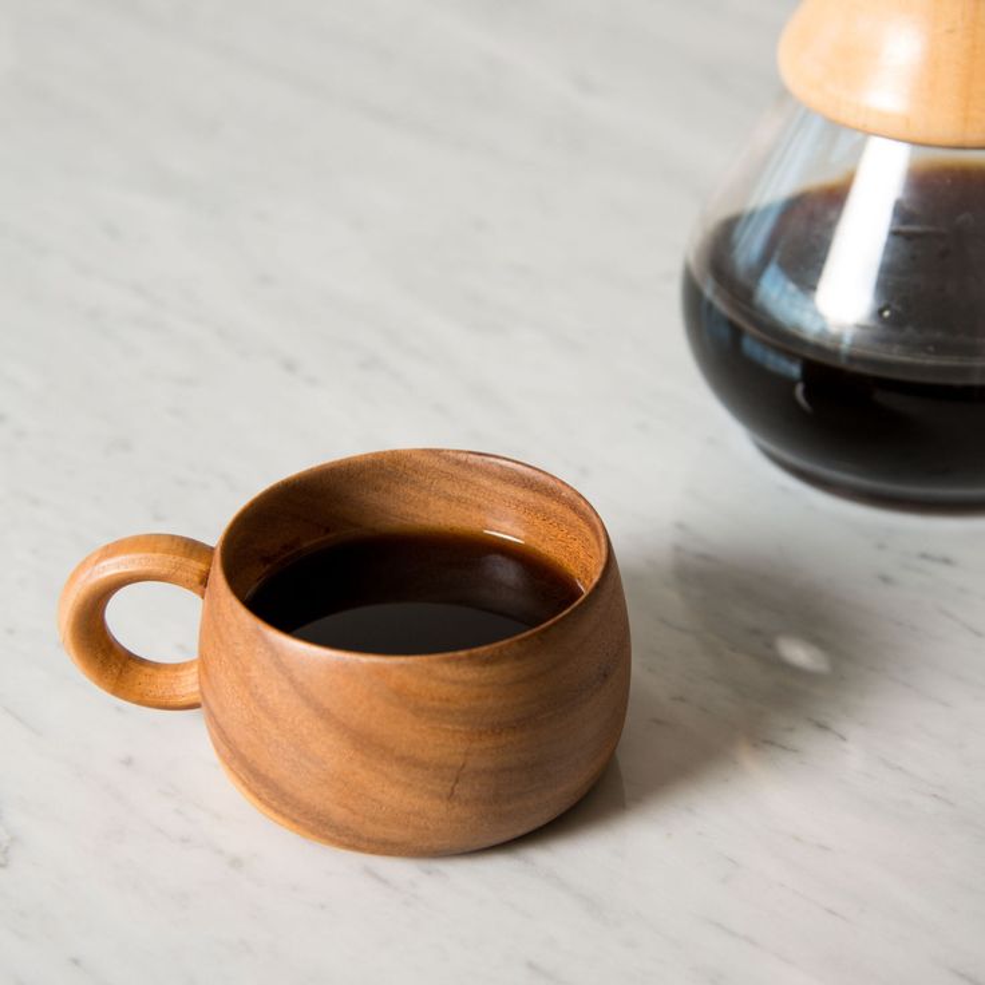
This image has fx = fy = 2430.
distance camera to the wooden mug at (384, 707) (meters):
0.48
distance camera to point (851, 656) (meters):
0.58
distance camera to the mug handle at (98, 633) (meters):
0.52
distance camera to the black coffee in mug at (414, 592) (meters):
0.53
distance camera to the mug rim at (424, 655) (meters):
0.49
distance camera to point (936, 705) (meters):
0.56
